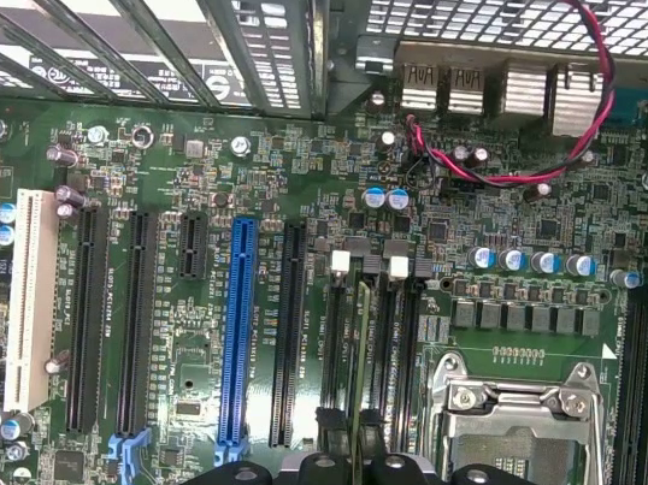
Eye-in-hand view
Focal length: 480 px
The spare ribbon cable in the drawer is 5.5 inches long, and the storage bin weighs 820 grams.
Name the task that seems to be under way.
Inserting or removing a memory module

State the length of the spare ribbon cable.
5.5 inches

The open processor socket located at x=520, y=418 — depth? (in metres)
I'd say 0.188 meters.

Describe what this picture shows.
A close view of a green computer motherboard inside a metal case, with expansion slots, memory slots, a processor socket, a red and black wire, and a black gripper at the bottom edge holding a thin upright board.

